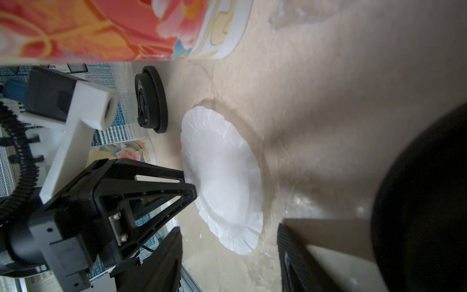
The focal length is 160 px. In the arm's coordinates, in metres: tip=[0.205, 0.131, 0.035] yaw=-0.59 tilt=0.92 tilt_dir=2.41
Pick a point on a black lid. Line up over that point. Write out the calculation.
Black lid: pixel (151, 99)
Going straight down, the gripper lands at: (262, 217)
Gap right in the image ≈ -0.185 m
Gap up in the image ≈ 0.058 m
Image right, in the arm's axes = (cos(yaw), sin(yaw)) = (cos(-0.59), sin(-0.59)) = (0.831, -0.556)
Image up, in the arm's axes = (-sin(yaw), cos(yaw)) = (0.556, 0.831)
Move = gap right × image right + gap up × image up = -0.185 × (0.831, -0.556) + 0.058 × (0.556, 0.831) = (-0.121, 0.151) m
Target = tip + move = (0.205, 0.131) + (-0.121, 0.151) = (0.084, 0.282) m
Distance to move = √((-0.121)² + 0.151²) = 0.193 m
Lined up to begin with (within 0.02 m)? 0.193 ≥ 0.02, so no
